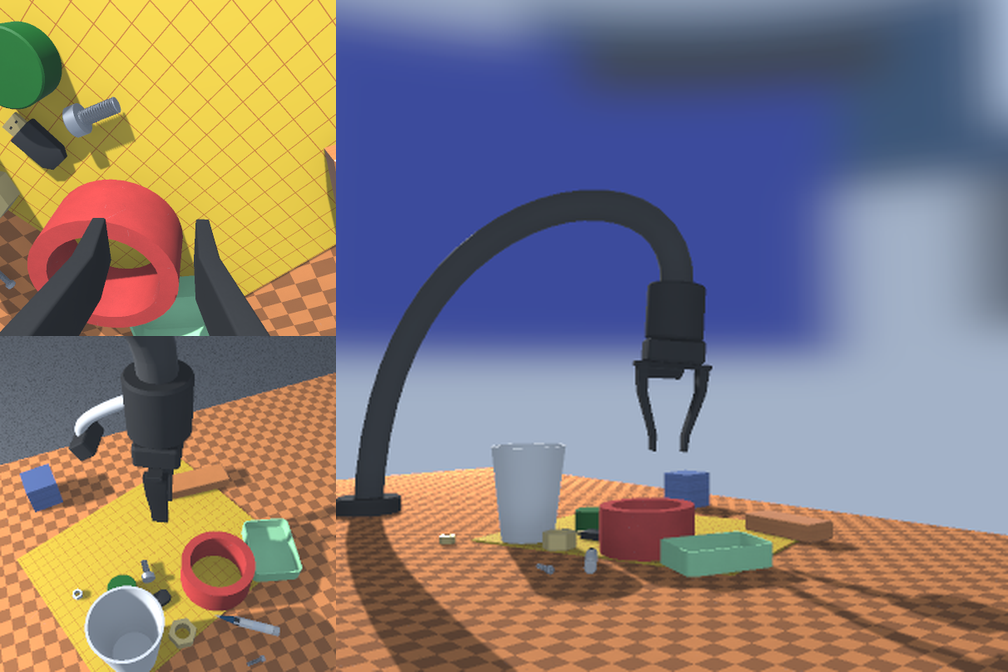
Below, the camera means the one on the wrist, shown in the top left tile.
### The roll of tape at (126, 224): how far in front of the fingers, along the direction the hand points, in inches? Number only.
2.1

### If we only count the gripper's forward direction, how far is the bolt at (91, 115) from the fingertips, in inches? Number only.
3.4

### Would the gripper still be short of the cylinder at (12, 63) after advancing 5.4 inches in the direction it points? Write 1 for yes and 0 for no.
0

